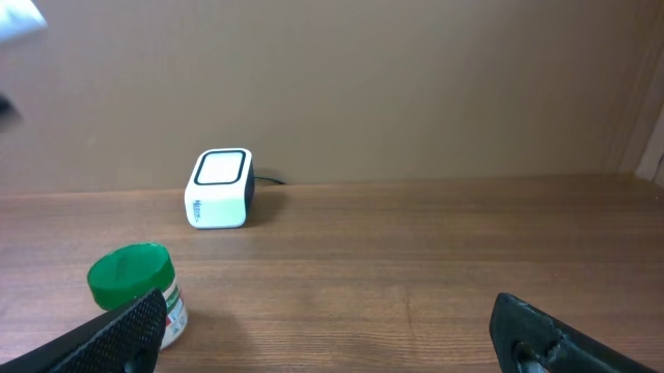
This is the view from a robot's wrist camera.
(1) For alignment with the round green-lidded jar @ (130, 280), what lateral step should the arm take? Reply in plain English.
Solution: 166 mm left, roughly.
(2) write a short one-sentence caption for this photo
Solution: a green-topped container and a small white device sit on a wooden table in front of a plain wall.
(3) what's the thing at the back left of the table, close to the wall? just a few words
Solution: a small white box-shaped device
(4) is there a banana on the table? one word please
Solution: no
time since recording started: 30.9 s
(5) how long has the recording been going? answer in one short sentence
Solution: the recording has been going for 30.9 s.
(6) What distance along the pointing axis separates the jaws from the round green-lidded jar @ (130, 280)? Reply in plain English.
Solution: Approximately 146 mm.
